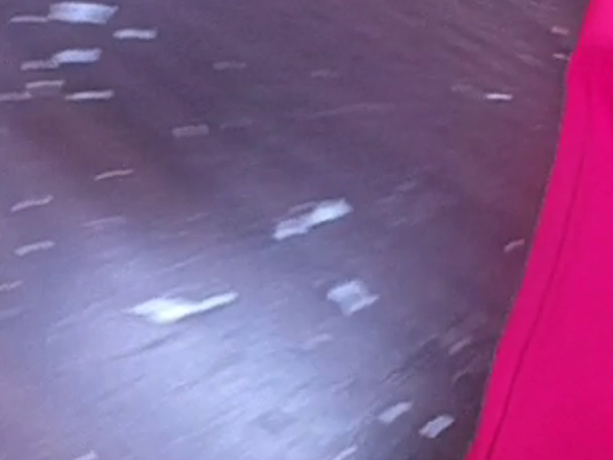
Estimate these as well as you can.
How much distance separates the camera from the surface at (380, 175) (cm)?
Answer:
12.2 centimetres.
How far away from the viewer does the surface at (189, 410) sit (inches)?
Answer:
5.2 inches.
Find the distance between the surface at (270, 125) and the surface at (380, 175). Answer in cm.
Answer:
2.3 centimetres.
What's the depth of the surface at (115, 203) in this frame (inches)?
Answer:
5.4 inches.
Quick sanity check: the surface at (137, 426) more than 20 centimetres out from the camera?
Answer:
No.
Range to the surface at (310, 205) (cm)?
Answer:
12.6 centimetres.
